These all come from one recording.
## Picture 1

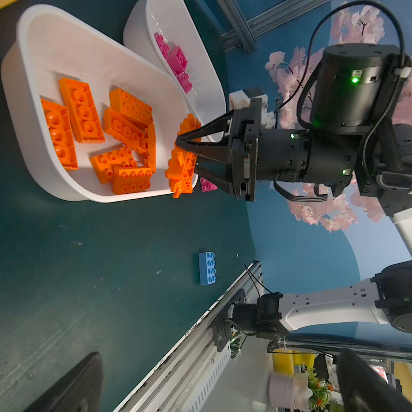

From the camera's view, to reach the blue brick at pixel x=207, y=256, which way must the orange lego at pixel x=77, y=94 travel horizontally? Right.
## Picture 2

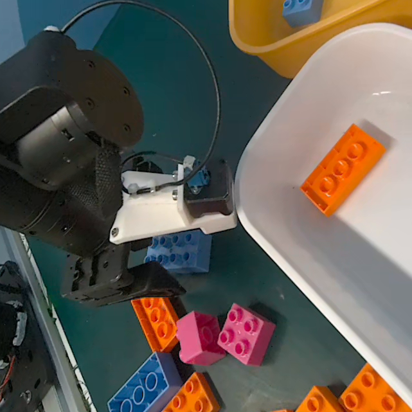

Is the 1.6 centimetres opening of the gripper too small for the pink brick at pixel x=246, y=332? Yes.
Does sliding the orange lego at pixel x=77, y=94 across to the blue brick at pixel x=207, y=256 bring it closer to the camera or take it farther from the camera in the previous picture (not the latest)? Farther.
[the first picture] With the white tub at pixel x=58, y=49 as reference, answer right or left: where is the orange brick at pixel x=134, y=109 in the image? Right.
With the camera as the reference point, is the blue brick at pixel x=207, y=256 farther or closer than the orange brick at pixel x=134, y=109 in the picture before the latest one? Farther.
